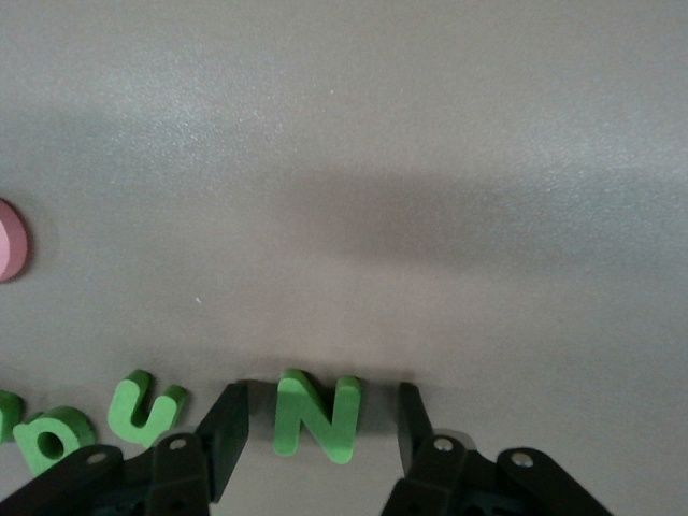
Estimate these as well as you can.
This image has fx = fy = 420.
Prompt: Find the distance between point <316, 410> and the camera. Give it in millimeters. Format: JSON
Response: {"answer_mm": 149}

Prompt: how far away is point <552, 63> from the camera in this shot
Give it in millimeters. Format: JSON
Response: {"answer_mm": 129}

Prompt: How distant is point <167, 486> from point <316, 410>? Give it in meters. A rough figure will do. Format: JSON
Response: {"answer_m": 0.06}

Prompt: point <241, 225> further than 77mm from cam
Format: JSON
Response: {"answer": true}

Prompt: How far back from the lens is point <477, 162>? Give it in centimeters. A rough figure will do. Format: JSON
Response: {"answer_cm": 14}

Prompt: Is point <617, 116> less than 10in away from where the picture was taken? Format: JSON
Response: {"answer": true}

